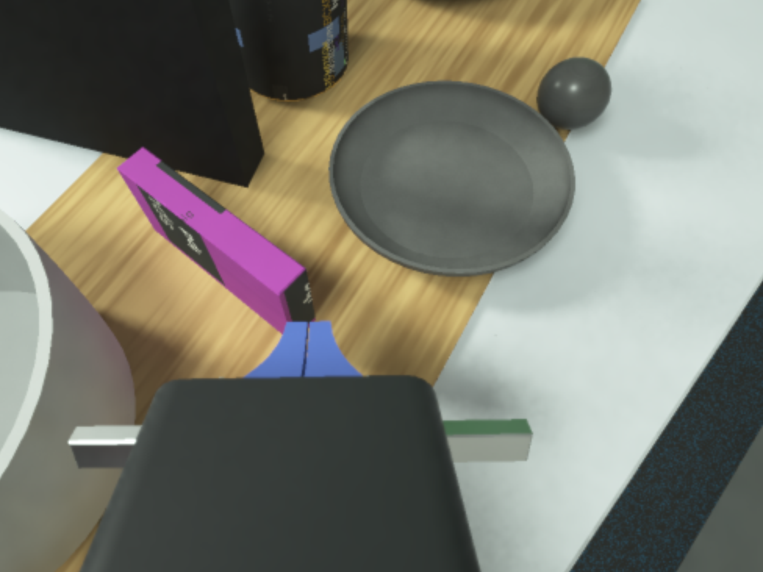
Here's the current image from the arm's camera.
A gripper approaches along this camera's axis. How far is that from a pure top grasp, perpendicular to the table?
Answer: 27°
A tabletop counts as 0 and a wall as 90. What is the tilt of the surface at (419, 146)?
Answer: 0°
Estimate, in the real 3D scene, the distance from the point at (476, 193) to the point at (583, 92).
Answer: 0.078 m
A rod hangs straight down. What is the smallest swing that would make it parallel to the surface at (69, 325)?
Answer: 1°
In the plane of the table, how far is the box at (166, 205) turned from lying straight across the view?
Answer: 38°
